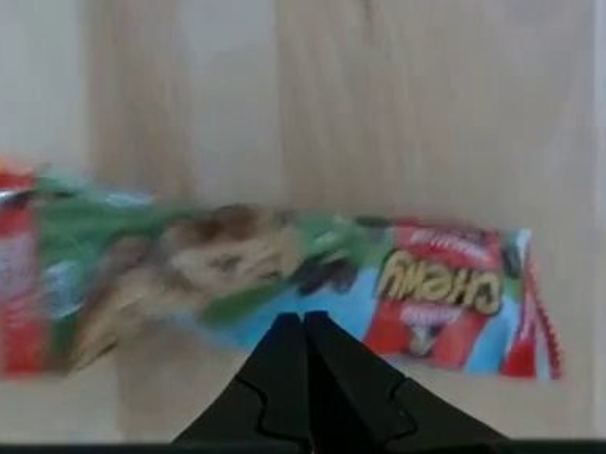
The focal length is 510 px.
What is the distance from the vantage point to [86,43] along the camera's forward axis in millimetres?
113

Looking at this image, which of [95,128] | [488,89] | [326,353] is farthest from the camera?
[488,89]

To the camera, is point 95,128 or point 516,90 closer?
point 95,128

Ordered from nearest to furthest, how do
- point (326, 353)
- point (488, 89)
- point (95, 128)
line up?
point (326, 353)
point (95, 128)
point (488, 89)

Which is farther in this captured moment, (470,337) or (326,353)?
(470,337)

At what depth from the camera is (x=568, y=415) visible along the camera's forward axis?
0.521 ft

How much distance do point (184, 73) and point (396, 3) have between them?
0.057 metres

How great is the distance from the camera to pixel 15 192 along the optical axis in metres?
0.109

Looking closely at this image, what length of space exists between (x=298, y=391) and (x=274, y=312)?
1.92 inches

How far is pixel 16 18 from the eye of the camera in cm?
10.8

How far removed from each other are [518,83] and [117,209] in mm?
111

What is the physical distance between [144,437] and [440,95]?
116 millimetres

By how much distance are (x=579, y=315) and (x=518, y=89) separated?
68 millimetres

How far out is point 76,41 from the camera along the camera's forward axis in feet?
0.369

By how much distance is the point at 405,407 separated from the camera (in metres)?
0.066

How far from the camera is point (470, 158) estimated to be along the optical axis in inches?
5.65

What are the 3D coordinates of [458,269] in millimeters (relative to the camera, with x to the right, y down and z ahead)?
(37, 11, 130)

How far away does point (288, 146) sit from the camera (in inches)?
5.06

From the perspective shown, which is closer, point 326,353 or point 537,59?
point 326,353

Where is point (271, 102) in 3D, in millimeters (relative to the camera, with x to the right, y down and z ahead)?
(-8, -31, 126)

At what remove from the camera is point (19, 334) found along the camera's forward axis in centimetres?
10.9

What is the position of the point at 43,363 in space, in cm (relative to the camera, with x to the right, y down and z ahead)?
(-5.9, 3.1, 11.1)

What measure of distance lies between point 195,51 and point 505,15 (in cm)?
8.4
